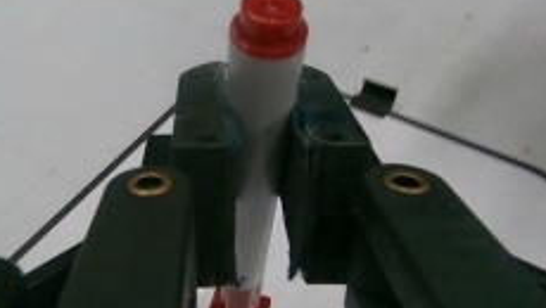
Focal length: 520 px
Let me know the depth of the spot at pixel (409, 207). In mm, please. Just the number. 74
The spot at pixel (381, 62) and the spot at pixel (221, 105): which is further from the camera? spot at pixel (381, 62)
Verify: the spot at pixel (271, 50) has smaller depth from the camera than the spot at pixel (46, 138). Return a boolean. True
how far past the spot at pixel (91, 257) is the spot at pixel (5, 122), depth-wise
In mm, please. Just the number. 158
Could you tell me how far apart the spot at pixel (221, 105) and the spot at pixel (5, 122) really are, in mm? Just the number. 168
